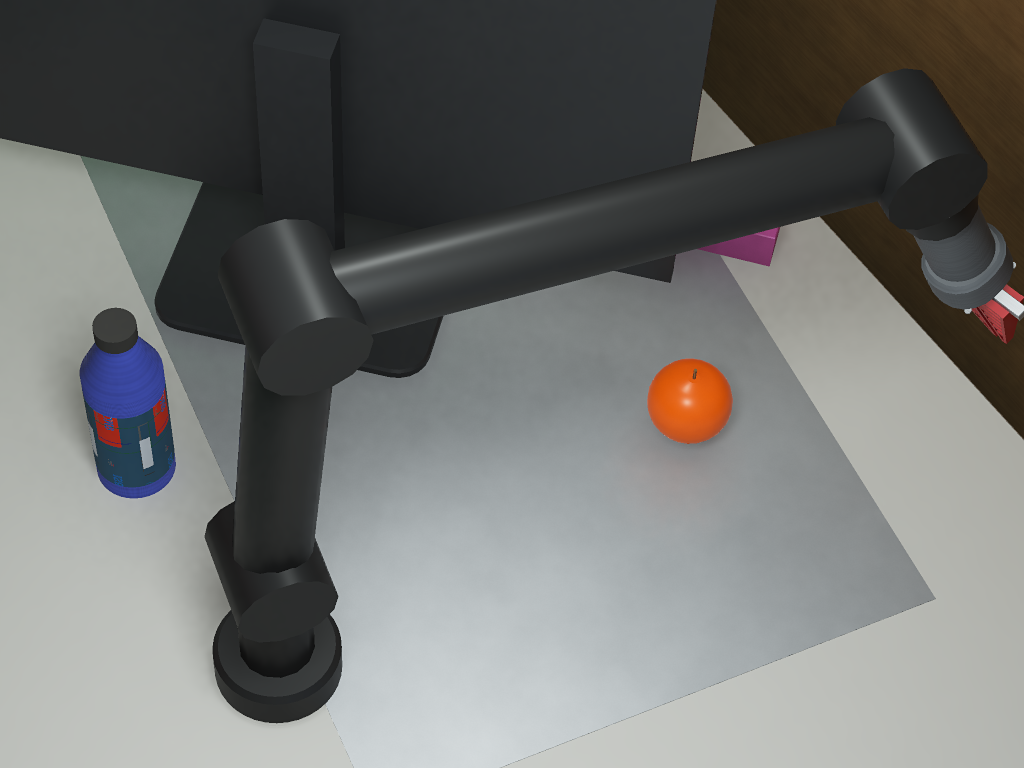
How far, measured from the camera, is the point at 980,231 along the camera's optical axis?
4.963ft

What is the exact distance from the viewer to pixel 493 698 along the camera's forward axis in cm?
163.5

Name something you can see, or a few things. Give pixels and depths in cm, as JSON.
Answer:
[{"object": "bottle", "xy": [127, 408], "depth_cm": 162.6}]

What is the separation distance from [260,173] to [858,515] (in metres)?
0.515

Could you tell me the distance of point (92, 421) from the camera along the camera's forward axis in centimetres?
165.5

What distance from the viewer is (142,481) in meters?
1.702

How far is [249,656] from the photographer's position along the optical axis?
158.5cm

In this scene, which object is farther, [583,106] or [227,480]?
[227,480]

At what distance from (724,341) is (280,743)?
1.578ft

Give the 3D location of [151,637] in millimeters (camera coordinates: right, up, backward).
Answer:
(-255, -179, -1652)

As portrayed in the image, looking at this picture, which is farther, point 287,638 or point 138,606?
point 138,606

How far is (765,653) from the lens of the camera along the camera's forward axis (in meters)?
1.665

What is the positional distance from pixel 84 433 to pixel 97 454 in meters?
0.064

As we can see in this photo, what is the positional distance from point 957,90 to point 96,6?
0.796 metres

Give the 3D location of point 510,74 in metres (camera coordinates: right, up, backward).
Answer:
(-0.001, 0.213, -1.608)

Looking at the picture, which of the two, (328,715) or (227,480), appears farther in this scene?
(227,480)

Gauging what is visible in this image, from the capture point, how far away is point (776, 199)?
1390 mm

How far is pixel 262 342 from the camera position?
1.279 m
